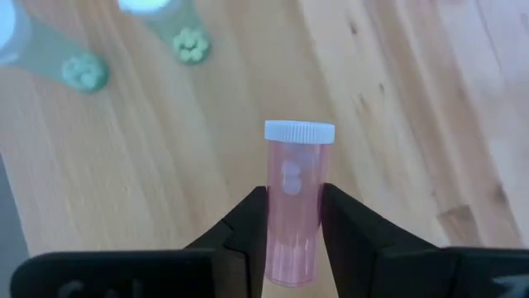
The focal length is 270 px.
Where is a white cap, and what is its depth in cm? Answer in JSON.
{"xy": [283, 131], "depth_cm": 8.9}
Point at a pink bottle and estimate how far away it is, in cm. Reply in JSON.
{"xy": [300, 139], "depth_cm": 8.8}
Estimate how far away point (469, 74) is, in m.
0.307
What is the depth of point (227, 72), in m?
0.158
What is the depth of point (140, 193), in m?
0.155
